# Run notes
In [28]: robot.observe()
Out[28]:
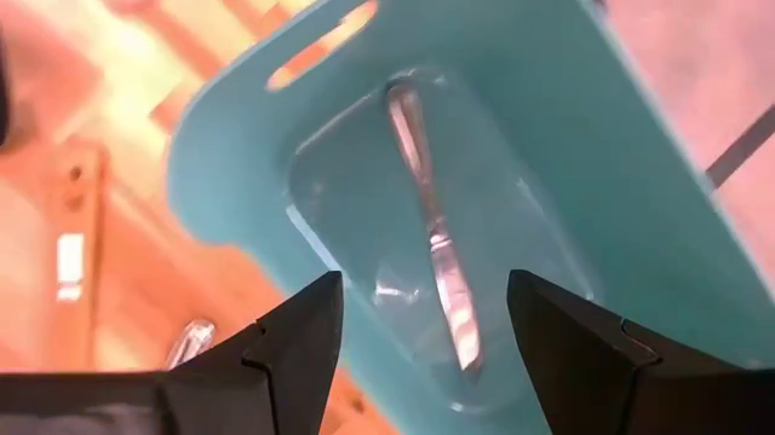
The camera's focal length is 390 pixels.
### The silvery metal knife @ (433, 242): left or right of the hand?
Confirmed: right.

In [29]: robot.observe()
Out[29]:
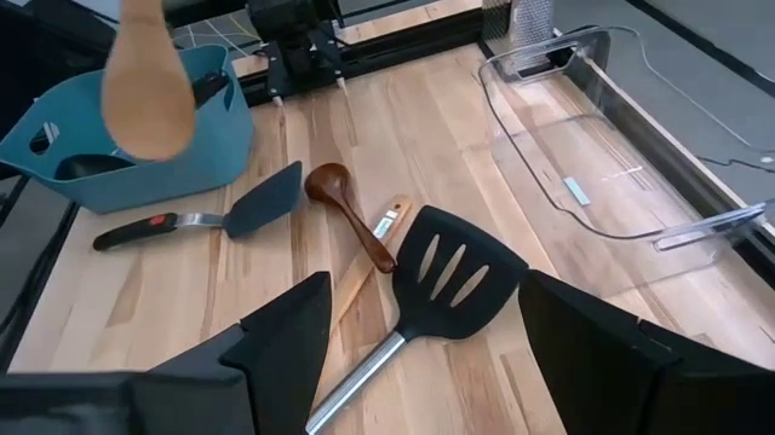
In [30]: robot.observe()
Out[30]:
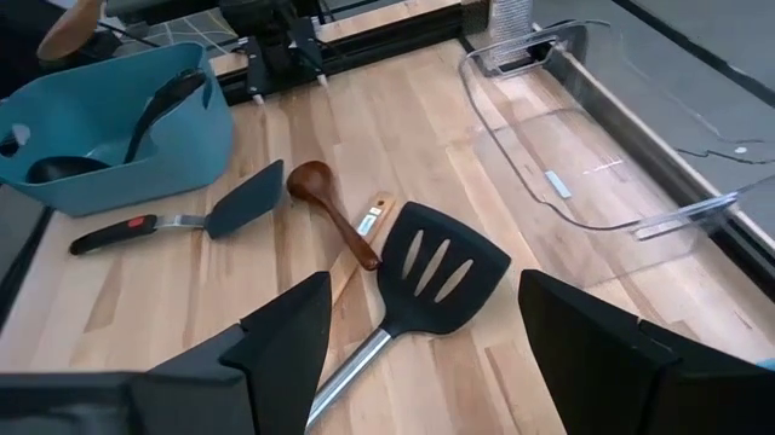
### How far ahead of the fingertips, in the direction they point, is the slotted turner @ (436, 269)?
240 mm in the pointing direction.

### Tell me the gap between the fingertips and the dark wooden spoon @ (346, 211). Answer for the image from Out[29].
344 mm in a straight line.

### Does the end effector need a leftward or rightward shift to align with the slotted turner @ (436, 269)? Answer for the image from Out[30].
The answer is right.

